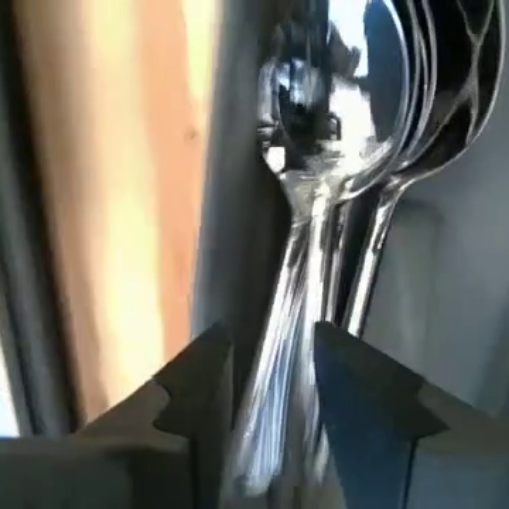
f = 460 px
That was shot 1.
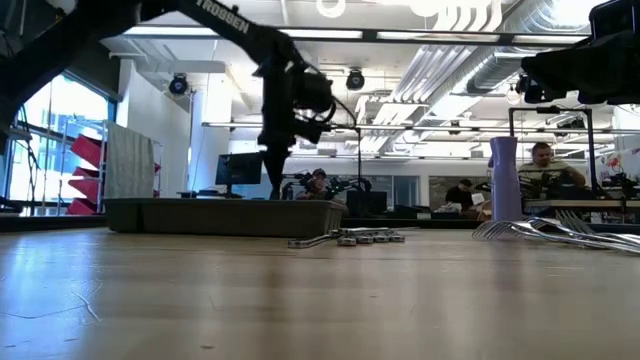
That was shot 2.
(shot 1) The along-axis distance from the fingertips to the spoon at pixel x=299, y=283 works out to 1.3 inches.
